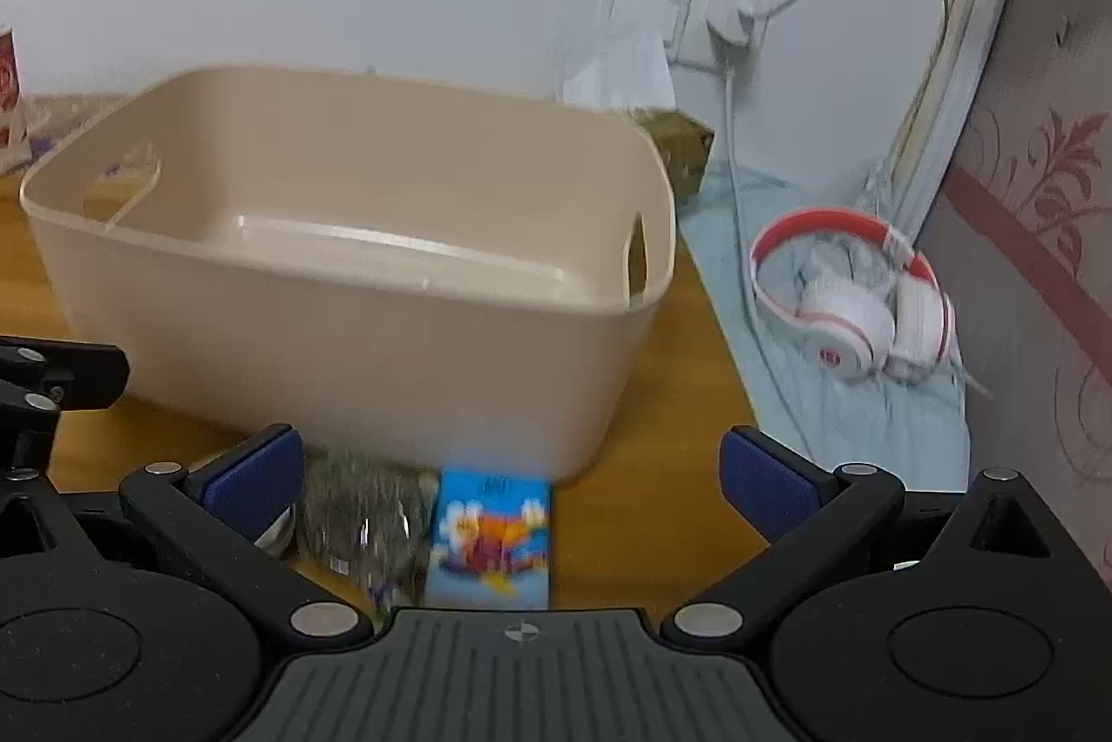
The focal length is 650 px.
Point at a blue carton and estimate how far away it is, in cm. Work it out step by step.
Pixel: (492, 531)
Edge pixels: (430, 537), (550, 544)
Size in the image = sqrt((550 - 430)^2 + (544 - 537)^2) = 120 px
True size ≈ 4.9 cm
Distance from the camera = focal length * true size / size in the image = 650 * 4.9 / 120 = 26.5 cm
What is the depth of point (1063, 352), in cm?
43.9
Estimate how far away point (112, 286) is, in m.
0.236
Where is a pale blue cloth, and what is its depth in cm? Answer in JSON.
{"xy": [876, 418], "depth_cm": 48.9}
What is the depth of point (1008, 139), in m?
0.533
